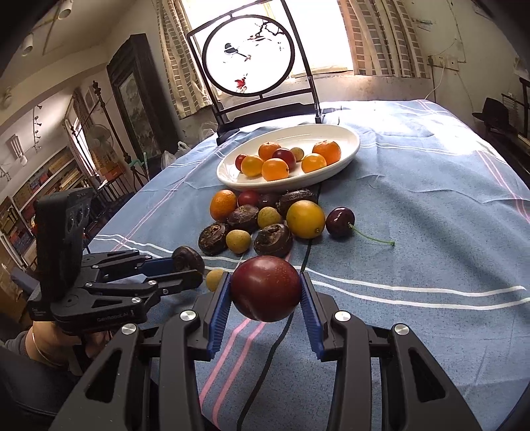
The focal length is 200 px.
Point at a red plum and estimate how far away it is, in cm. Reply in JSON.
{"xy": [266, 287], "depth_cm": 10.2}
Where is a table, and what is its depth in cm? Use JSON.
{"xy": [430, 232], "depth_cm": 15.2}
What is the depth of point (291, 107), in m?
0.563
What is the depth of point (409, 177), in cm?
22.7
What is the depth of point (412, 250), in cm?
15.1
